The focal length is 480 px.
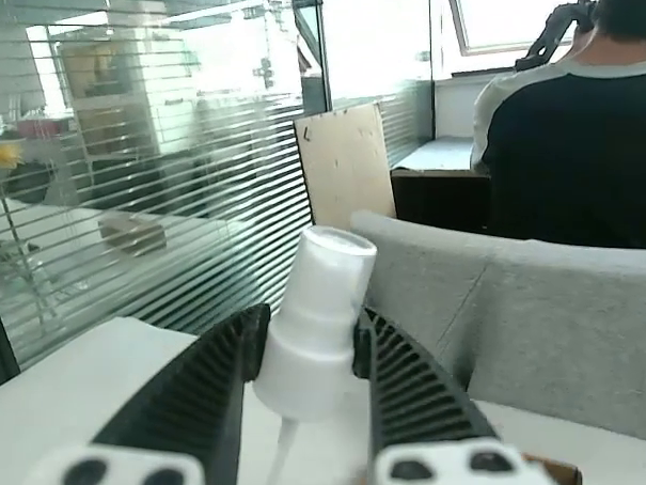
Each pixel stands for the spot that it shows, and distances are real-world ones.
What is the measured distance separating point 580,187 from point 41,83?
80.5 cm

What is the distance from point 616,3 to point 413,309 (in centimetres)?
52.9

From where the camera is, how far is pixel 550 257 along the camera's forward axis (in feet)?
1.358

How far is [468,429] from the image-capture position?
86 mm

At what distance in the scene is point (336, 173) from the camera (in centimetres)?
135.1

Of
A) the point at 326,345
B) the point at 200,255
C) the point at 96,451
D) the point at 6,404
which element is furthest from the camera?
the point at 200,255

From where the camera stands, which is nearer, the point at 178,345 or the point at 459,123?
the point at 178,345

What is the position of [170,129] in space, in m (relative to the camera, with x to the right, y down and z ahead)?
(-0.285, -0.211, 0.902)

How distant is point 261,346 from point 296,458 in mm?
403

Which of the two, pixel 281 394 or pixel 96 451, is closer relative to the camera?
pixel 96 451

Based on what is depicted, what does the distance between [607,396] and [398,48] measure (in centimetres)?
152.7

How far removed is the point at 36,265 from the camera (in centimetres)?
72.6

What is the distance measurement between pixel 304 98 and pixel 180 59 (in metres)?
0.411

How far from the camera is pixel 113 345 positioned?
28.73 inches

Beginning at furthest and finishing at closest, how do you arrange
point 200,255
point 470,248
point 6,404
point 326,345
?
point 200,255 → point 6,404 → point 470,248 → point 326,345

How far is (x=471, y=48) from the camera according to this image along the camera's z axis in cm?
212.5

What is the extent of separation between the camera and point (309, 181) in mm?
1241

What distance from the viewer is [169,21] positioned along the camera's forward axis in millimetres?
874

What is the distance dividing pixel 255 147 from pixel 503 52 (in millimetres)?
1475

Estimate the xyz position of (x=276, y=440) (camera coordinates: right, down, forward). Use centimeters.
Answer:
(-4.9, 20.8, 50.9)

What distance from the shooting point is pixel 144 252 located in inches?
34.67

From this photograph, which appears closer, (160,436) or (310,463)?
(160,436)

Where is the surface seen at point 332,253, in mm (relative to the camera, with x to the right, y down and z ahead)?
(2, 3, 121)
